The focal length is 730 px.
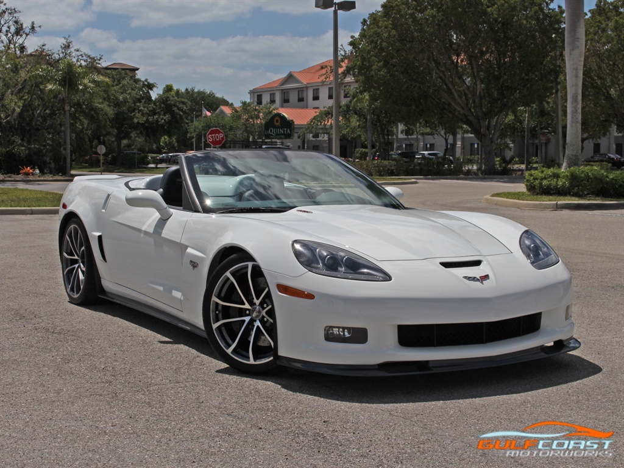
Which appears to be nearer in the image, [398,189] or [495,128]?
[398,189]

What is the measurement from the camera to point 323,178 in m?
5.36

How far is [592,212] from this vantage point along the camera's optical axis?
16438 millimetres

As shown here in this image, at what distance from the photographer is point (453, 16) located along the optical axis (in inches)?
1470

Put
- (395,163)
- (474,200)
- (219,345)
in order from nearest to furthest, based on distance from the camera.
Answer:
(219,345), (474,200), (395,163)

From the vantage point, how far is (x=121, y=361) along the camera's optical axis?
4484 millimetres

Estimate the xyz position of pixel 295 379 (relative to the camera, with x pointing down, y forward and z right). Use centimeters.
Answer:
(82, 409, -9)

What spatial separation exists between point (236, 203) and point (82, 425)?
77.2 inches

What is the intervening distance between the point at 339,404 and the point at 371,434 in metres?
0.45

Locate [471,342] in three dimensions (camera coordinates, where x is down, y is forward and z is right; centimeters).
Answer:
(57, 385, 85)

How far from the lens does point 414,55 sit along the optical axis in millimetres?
39281

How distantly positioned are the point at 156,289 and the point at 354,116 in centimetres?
6184

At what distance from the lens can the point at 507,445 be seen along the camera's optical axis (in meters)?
3.13

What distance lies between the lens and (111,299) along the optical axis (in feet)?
19.1

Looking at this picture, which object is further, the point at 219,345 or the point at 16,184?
the point at 16,184

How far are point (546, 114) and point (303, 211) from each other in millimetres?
63303

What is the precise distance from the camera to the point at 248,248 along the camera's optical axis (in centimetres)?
413

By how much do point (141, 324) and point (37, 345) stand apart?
2.81 feet

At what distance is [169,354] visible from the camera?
4645mm

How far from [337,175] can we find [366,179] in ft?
0.95

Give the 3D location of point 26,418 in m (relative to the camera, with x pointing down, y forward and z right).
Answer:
(0.88, 3.48, -1.36)

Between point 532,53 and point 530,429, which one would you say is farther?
point 532,53

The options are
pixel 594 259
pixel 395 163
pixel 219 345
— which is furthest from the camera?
pixel 395 163
